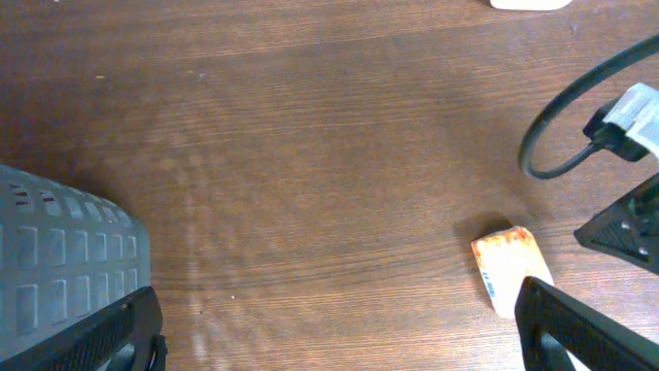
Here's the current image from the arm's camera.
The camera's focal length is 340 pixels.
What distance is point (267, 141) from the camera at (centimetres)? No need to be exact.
about 38 centimeters

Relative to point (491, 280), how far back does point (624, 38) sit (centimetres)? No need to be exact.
about 6 centimeters

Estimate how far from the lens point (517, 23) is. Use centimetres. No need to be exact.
about 39 centimeters

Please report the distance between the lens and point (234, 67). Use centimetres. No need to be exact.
about 40 centimeters

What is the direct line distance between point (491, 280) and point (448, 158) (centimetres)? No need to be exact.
about 13 centimeters

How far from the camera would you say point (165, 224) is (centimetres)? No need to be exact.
about 37 centimeters

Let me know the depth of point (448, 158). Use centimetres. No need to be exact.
about 37 centimeters

